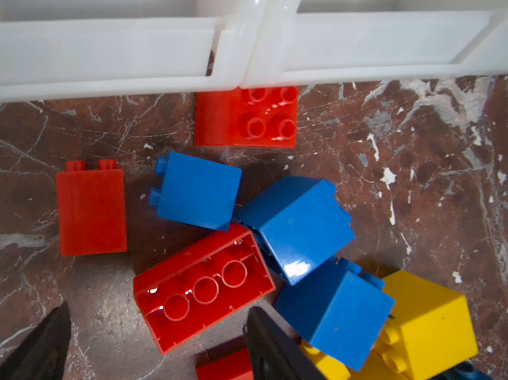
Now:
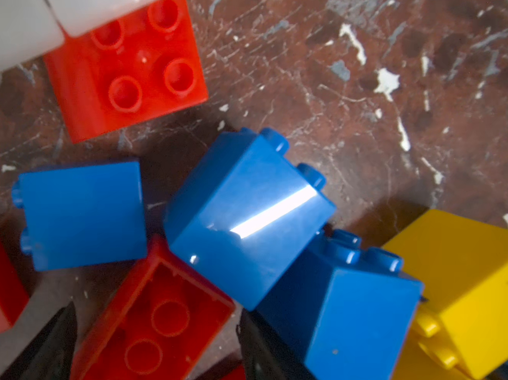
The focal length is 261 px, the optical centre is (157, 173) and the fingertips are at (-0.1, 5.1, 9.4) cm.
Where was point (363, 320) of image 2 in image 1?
[356, 312]
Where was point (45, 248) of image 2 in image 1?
[169, 204]
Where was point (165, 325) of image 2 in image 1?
[227, 277]
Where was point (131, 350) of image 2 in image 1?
[200, 281]
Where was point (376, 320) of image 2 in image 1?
[363, 315]
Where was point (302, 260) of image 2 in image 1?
[327, 264]
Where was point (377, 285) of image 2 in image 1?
[368, 293]
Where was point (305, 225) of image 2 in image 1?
[338, 239]
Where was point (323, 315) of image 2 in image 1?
[334, 300]
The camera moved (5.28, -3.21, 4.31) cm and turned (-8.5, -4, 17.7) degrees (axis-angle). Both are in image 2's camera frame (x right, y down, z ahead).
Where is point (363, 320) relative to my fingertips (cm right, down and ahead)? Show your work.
Match in image 1: (356, 312)
Lens distortion: small
With the camera's turn undone = (356, 312) rotated by (8.5, 4, -17.7) degrees = (404, 204)
Shift in y = 204 - 320 = -116 px
Pixels from centre = 204 - 173 = 31 px
Depth = (focal length · move down - pixels from centre · move ahead) / shift = (261 · (-3.21) - 31 · 4.31) / (-116) = (-837.81 - 133.61) / (-116) = -971.42 / (-116) = 8.4 cm
Right of the camera ≈ 6.7 cm
Down from the camera ≈ 4.4 cm
From the fingertips = (right, down, depth) - fingertips = (6.7, 4.4, 8.4) - (-0.1, 5.1, 9.4) = (6.8, -0.7, -1.0) cm
Would the fingertips close on that exact spot? no
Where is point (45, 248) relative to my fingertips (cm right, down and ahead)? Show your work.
Match in image 1: (169, 204)
Lens distortion: small
With the camera's turn undone = (169, 204) rotated by (8.5, 4, -17.7) degrees = (190, 158)
Shift in x = 190 - 45 = 145 px
Pixels from centre = 190 - 157 = 33 px
Depth = (focal length · move right - pixels from centre · move ahead) / shift = (261 · 5.28 - 33 · 4.31) / 145 = (1378.08 - 142.23) / 145 = 1235.85 / 145 = 8.5 cm
Right of the camera ≈ -3.7 cm
Down from the camera ≈ 2.3 cm
From the fingertips = (right, down, depth) - fingertips = (-3.7, 2.3, 8.5) - (-0.1, 5.1, 9.4) = (-3.6, -2.8, -0.9) cm
Would the fingertips close on that exact spot? no
